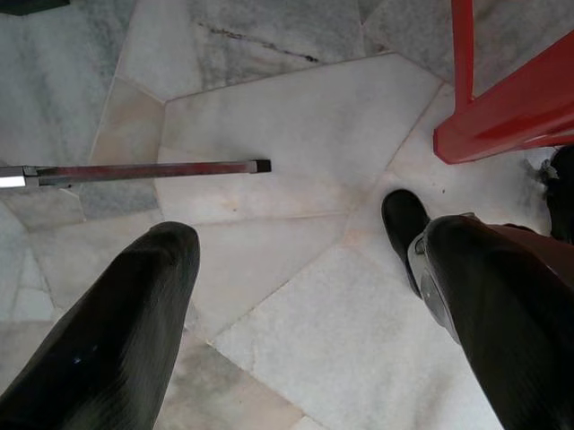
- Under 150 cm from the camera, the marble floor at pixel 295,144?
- yes
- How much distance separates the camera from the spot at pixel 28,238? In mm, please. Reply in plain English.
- Along the camera's viewing axis, the spot at pixel 28,238 is 746 mm out.
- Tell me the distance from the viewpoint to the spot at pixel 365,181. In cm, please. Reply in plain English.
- In camera coordinates, the spot at pixel 365,181 has a depth of 61.3 cm.
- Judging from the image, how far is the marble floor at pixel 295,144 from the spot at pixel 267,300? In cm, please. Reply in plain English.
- The 3D distance between the marble floor at pixel 295,144 and the spot at pixel 267,300 comes to 28.4 cm.
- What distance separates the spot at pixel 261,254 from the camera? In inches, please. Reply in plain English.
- The depth of the spot at pixel 261,254 is 25.9 in.
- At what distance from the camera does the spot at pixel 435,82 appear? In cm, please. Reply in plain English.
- The depth of the spot at pixel 435,82 is 57.6 cm.
